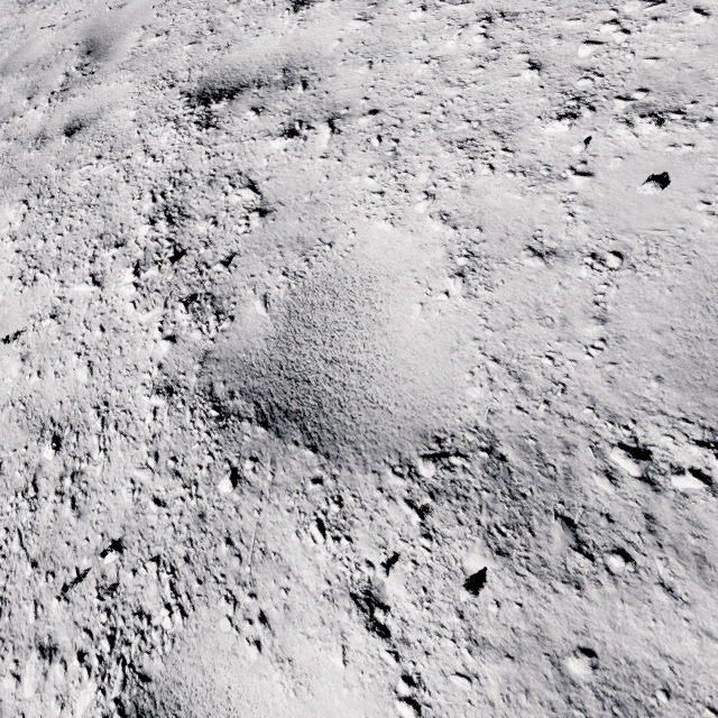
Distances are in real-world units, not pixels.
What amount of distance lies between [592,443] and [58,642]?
1.88 m

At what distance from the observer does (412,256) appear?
1.40 m

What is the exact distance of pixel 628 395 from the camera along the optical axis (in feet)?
3.33

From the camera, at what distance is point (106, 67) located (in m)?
3.12

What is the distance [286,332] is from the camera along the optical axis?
1449 millimetres

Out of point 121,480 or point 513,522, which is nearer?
point 513,522

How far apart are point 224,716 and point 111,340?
156cm

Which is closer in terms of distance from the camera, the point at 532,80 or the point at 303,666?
the point at 303,666

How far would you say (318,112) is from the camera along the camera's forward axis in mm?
1899

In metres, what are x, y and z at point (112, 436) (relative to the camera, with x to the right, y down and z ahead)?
(-1.05, 0.33, 1.53)

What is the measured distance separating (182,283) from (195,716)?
162cm

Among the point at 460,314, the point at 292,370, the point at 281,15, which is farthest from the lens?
the point at 281,15

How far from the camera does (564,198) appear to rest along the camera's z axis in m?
1.29

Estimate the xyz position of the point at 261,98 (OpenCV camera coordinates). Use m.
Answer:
(-0.57, -1.54, 2.12)

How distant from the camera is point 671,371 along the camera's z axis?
100cm

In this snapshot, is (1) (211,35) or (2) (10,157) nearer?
(1) (211,35)

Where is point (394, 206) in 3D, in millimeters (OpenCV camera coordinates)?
(149, -642, 1516)

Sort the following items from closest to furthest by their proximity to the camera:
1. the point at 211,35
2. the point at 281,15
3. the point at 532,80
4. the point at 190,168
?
the point at 532,80 < the point at 190,168 < the point at 281,15 < the point at 211,35

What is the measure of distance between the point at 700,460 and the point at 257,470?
129 cm

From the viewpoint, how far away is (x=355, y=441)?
121cm

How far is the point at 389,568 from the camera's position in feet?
3.41

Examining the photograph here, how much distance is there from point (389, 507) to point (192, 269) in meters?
1.43

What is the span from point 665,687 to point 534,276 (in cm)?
110
